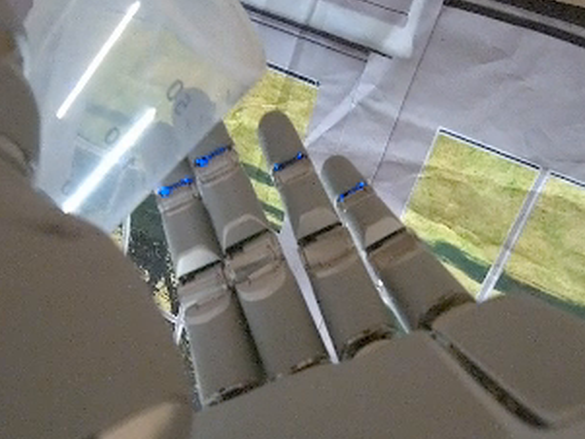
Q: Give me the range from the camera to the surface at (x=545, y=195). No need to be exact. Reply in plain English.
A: The camera is 18 in from the surface at (x=545, y=195).
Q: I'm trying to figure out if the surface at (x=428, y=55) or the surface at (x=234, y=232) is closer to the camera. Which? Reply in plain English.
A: Going with the surface at (x=234, y=232).
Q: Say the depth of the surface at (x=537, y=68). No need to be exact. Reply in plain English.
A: I'd estimate 18 in.
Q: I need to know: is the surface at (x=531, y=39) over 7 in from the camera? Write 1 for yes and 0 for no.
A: 1
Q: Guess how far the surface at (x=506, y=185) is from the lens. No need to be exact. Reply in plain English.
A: Depth: 18 in.
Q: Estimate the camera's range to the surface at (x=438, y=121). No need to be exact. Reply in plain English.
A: I'd say 19 in.
